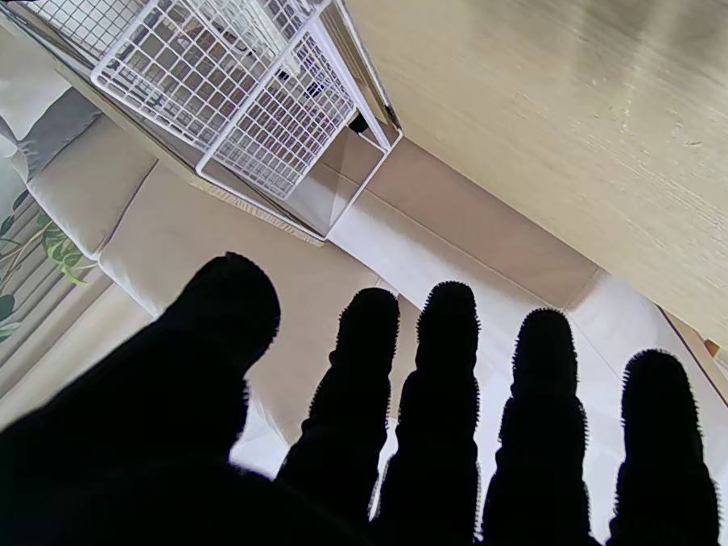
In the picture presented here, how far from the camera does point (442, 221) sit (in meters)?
0.556

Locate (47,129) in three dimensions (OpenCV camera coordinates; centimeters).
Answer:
(-48.9, -22.2, 69.8)

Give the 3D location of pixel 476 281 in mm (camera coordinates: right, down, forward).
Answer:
(139, 10, 533)

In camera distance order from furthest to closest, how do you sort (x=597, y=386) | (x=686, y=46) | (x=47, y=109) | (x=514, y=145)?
(x=47, y=109)
(x=597, y=386)
(x=514, y=145)
(x=686, y=46)

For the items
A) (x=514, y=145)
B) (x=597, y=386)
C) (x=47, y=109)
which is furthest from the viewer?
(x=47, y=109)

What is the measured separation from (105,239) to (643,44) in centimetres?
65.7

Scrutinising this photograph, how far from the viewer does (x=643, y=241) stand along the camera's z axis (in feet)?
0.976

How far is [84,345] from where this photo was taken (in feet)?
1.976

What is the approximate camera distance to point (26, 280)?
64.3 cm

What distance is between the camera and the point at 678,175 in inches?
8.42

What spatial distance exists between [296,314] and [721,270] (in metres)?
0.428

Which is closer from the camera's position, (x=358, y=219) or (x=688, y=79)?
(x=688, y=79)

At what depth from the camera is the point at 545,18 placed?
0.613 ft

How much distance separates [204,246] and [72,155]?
0.278 metres

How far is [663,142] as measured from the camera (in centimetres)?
20.1

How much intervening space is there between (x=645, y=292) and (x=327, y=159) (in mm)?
411

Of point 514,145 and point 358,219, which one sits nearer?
point 514,145

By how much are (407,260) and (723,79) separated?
0.409m

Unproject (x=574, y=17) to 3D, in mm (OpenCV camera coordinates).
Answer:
(87, -106, 176)

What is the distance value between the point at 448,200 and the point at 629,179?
1.047 feet

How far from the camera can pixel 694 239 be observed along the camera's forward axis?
0.251m

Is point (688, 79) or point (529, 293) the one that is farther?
point (529, 293)

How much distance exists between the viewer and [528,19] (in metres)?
0.195
